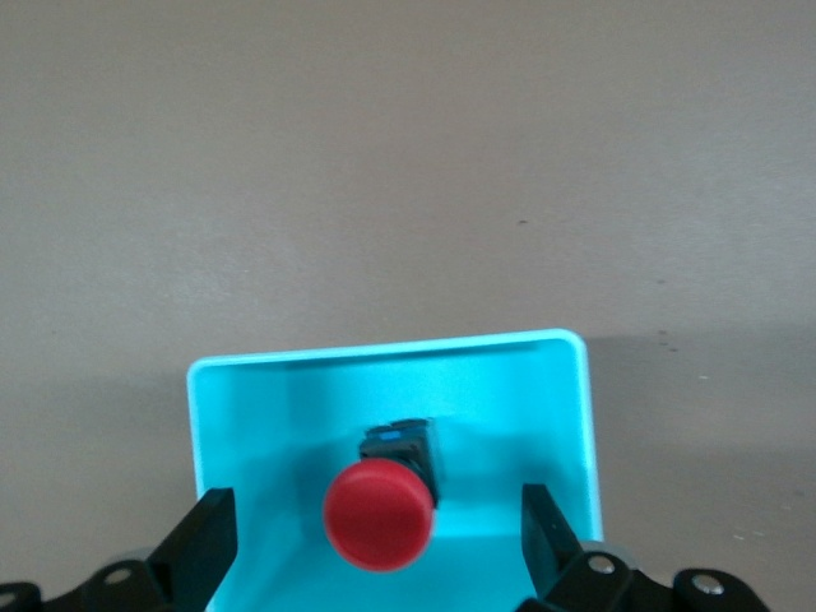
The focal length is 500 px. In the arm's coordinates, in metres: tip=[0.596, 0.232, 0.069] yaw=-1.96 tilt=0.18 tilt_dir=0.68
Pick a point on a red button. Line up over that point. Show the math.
Red button: pixel (378, 506)
Going straight down, the gripper lands at: (381, 498)
Gap right in the picture ≈ -0.001 m
Gap up in the picture ≈ -0.003 m
Picture right, in the arm's axes = (cos(yaw), sin(yaw)) = (cos(-1.96), sin(-1.96)) = (-0.379, -0.925)
Picture up, in the arm's axes = (-sin(yaw), cos(yaw)) = (0.925, -0.379)
Move = gap right × picture right + gap up × picture up = -0.001 × (-0.379, -0.925) + (-0.003) × (0.925, -0.379) = (-0.002, 0.002) m
Goal = tip + move = (0.596, 0.232) + (-0.002, 0.002) = (0.594, 0.234) m
Distance to move = √((-0.002)² + 0.002²) = 0.003 m
Lined up already (within 0.02 m)? 0.003 < 0.02, so yes
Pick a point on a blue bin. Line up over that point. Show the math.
Blue bin: pixel (278, 420)
Going straight down, the gripper lands at: (381, 498)
Gap right in the picture ≈ -0.060 m
Gap up in the picture ≈ 0.013 m
Picture right, in the arm's axes = (cos(yaw), sin(yaw)) = (cos(-1.96), sin(-1.96)) = (-0.379, -0.925)
Picture up, in the arm's axes = (-sin(yaw), cos(yaw)) = (0.925, -0.379)
Move = gap right × picture right + gap up × picture up = -0.060 × (-0.379, -0.925) + 0.013 × (0.925, -0.379) = (0.035, 0.051) m
Goal = tip + move = (0.596, 0.232) + (0.035, 0.051) = (0.631, 0.283) m
Distance to move = √(0.035² + 0.051²) = 0.062 m
Lined up already (within 0.02 m)? 0.062 ≥ 0.02, so no
